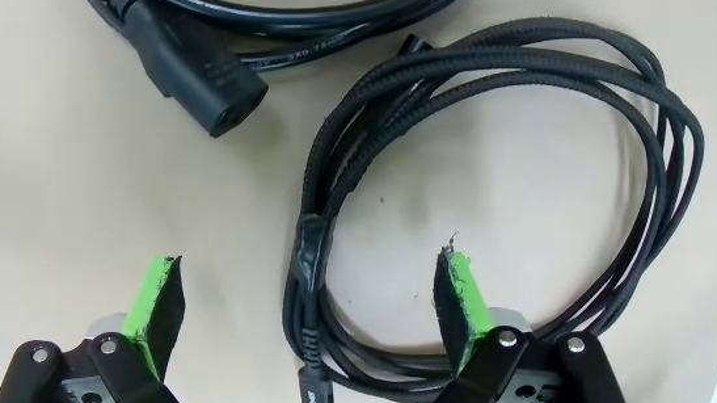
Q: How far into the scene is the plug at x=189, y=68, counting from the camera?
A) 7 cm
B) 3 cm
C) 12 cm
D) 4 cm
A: C)
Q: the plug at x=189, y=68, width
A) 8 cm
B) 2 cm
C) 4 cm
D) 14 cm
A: B)
